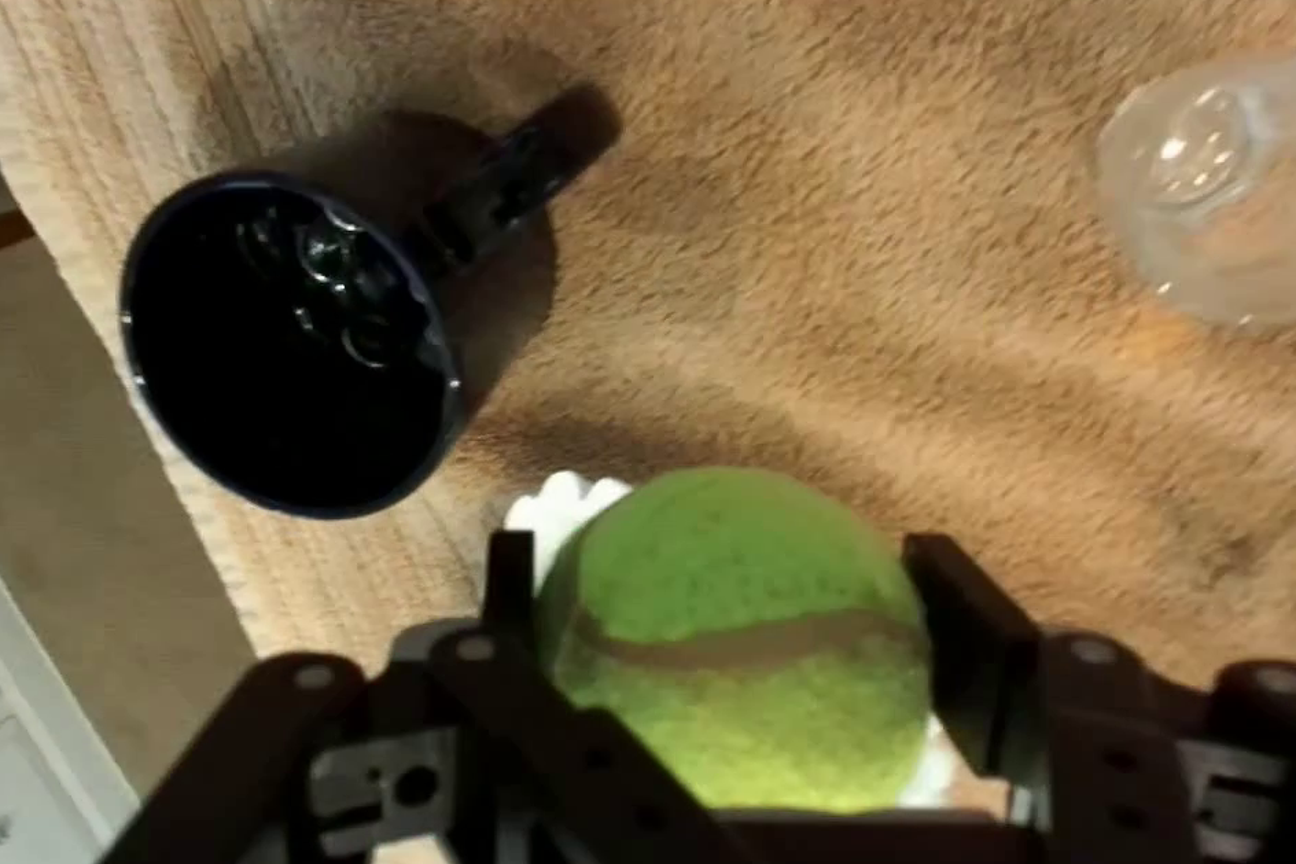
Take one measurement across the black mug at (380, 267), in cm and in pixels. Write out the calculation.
True size ≈ 8.1 cm
Opposite edges: (333, 136), (447, 451)
Size in pixels = √((447 - 333)² + (451 - 136)²) = 335 px
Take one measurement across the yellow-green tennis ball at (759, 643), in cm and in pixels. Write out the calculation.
True size ≈ 5.9 cm
Opposite edges: (597, 517), (915, 765)
Size in pixels = √((915 - 597)² + (765 - 517)²) = 403 px
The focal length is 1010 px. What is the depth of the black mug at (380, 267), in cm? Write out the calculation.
Distance from the camera = focal length · true size / size in pixels = 1010 · 8.1 / 335 = 24.4 cm
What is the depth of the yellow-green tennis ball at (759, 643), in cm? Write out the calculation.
Distance from the camera = focal length · true size / size in pixels = 1010 · 5.9 / 403 = 14.8 cm
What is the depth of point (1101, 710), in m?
0.104
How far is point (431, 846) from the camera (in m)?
0.436
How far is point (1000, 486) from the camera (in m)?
0.292
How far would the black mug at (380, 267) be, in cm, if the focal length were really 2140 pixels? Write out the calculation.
Distance from the camera = focal length · true size / size in pixels = 2140 · 8.1 / 335 = 51.7 cm
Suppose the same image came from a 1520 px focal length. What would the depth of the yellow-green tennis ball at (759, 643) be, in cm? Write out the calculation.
Distance from the camera = focal length · true size / size in pixels = 1520 · 5.9 / 403 = 22.3 cm
